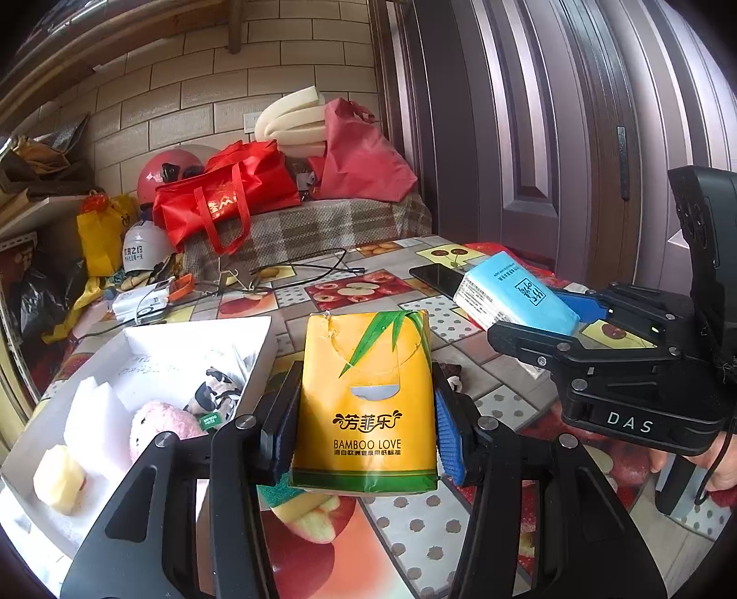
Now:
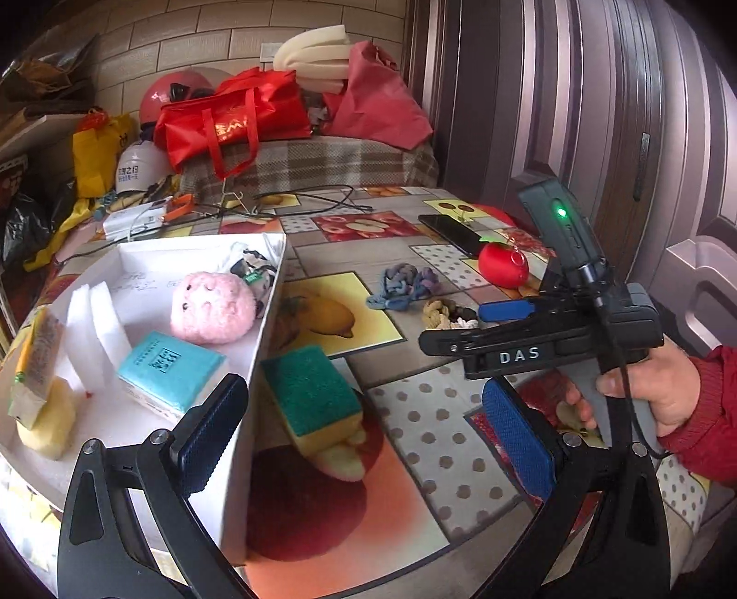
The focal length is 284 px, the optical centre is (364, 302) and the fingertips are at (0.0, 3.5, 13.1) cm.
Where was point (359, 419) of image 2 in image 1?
[330, 489]
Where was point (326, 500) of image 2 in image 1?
[299, 559]
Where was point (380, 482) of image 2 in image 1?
[349, 545]
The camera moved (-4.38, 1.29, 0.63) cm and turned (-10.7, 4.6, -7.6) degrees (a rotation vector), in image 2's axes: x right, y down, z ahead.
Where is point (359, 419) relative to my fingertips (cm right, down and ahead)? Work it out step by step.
In image 1: (330, 489)
Lens distortion: too large to triangulate
Depth by eye: about 14.9 cm
Right of the camera: about -0.3 cm
Down from the camera: about 6.5 cm
From the fingertips = (right, down, depth) - fingertips = (-0.3, 6.5, 14.9) - (0.0, 3.5, 13.1) = (-0.3, 3.0, 1.8) cm
Between the fingers? no
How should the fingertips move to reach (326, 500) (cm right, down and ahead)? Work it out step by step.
In image 1: (299, 559)
Lens distortion: too large to triangulate
Depth by eye: about 12.1 cm
Right of the camera: about -2.0 cm
Down from the camera: about 10.3 cm
From the fingertips = (right, down, depth) - fingertips = (-2.0, 10.3, 12.1) - (0.0, 3.5, 13.1) = (-2.0, 6.8, -1.0) cm
Between the fingers? no
